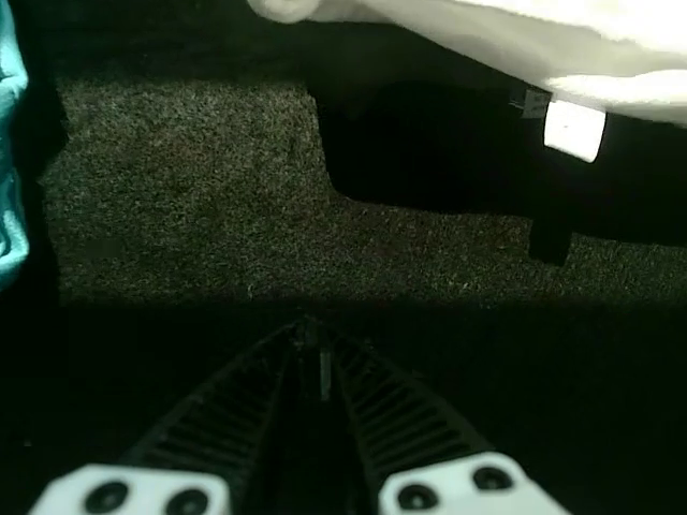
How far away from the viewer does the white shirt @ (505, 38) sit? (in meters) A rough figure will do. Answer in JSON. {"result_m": 0.12}
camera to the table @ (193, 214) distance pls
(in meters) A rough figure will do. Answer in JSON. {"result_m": 0.16}
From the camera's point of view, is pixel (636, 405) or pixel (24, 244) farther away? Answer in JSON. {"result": "pixel (636, 405)"}
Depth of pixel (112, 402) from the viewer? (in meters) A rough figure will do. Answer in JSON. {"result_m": 0.16}
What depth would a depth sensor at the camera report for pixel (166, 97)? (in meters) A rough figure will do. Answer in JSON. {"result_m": 0.16}
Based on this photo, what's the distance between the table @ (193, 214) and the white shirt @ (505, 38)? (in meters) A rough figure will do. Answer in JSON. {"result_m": 0.11}
